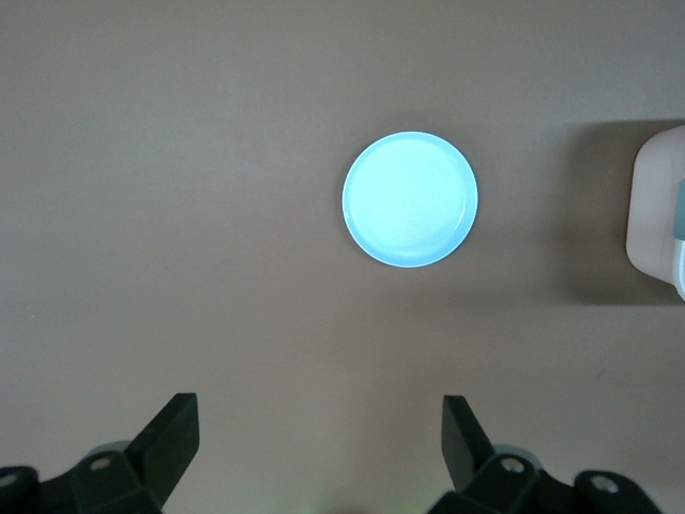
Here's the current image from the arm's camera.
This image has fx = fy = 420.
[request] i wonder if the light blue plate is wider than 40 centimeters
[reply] no
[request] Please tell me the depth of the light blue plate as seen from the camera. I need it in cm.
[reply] about 58.0 centimeters
